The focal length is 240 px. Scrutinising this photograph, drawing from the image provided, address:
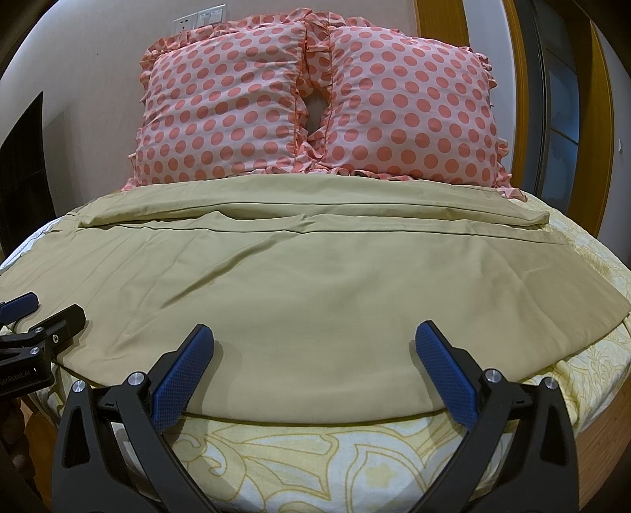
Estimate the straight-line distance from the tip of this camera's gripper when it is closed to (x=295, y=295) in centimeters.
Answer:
3.1

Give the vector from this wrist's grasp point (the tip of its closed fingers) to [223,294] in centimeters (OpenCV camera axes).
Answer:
(-6.1, -1.3, 2.0)

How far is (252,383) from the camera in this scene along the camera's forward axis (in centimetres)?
9.7

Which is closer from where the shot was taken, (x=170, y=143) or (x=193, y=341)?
(x=193, y=341)

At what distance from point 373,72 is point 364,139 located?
5.75 inches

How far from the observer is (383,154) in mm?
405

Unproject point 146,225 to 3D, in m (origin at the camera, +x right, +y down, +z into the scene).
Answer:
(-0.214, -0.042, 0.252)

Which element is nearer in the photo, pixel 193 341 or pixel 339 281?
pixel 193 341

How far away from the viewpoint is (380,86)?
0.360 meters

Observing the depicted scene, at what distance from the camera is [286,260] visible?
0.184 metres

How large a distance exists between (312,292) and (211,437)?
105mm

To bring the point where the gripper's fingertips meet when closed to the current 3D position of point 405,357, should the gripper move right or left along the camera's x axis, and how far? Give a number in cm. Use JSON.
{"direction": "right", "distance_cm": 4.3}

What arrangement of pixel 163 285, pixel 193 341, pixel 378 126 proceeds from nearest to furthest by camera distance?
pixel 193 341 < pixel 163 285 < pixel 378 126

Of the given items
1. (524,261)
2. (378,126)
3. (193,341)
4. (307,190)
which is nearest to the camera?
(193,341)

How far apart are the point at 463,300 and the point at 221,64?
1.962 ft

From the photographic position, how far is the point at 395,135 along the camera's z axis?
15.12 inches

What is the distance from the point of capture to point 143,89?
450 mm

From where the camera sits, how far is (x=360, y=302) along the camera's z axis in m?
0.146

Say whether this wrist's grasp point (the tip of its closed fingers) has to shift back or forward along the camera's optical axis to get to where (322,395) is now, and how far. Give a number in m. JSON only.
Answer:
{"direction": "back", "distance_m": 0.034}

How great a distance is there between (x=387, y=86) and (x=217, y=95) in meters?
0.343

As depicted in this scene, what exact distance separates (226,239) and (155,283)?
0.079m

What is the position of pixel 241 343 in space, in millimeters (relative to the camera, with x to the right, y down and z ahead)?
(-39, 44, 117)

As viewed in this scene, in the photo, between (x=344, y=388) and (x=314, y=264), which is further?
(x=314, y=264)

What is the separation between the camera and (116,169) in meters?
0.568

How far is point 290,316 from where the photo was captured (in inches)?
5.28

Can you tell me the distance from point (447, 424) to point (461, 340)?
5.1cm

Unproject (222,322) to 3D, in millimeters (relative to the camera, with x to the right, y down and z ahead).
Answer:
(-53, 36, 128)
